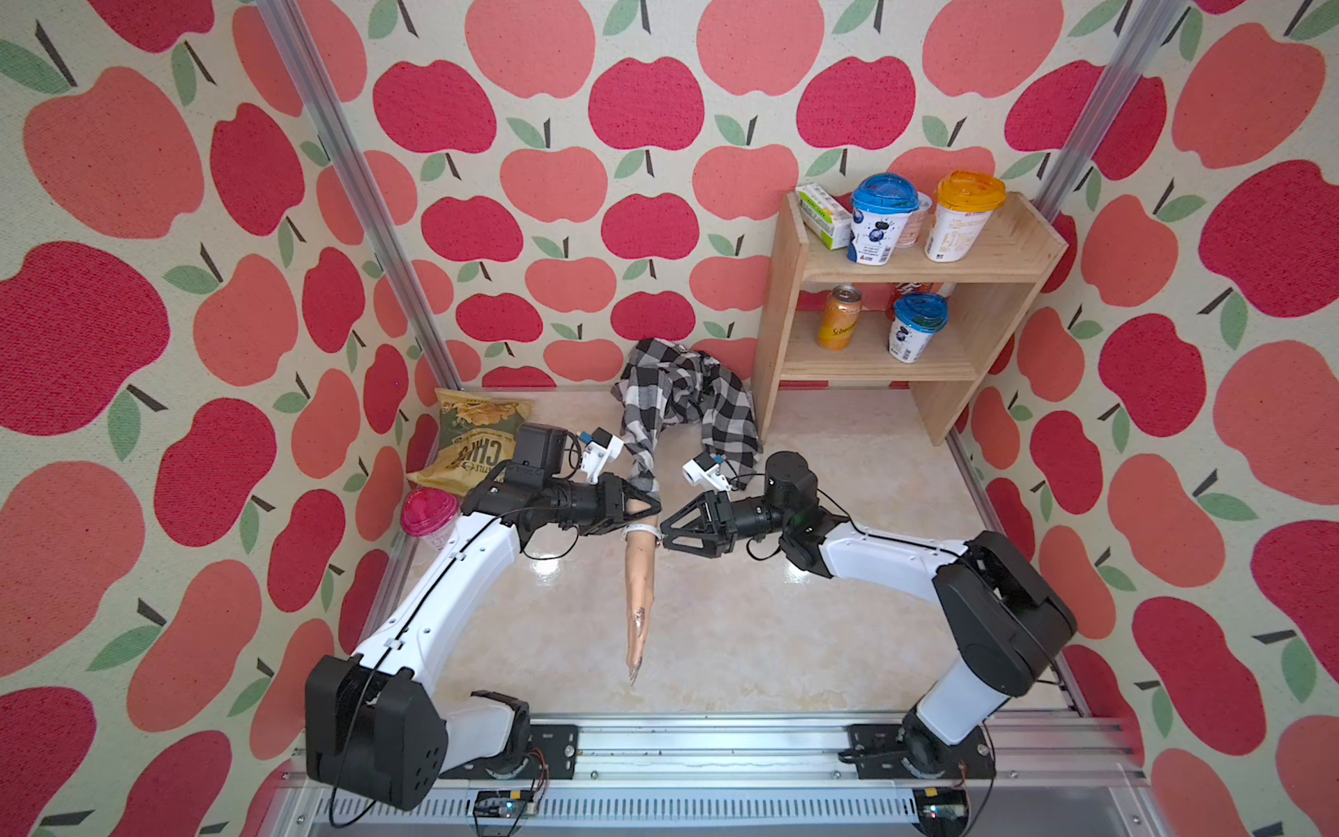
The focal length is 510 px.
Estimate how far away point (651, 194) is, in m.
0.931
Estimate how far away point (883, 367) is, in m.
0.986
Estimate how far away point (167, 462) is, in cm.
55.2
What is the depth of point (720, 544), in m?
0.726
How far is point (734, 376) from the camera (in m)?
1.188
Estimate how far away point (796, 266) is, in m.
0.790
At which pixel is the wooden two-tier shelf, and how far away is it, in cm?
(906, 318), 91.8 cm
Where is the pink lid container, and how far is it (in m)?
(424, 510), 0.907 m
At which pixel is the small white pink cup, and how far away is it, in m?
(909, 234), 0.834 m
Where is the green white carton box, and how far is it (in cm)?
(826, 217), 83.4 cm
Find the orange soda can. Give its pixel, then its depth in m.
(838, 320), 0.942 m
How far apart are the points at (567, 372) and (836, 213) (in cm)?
69.4
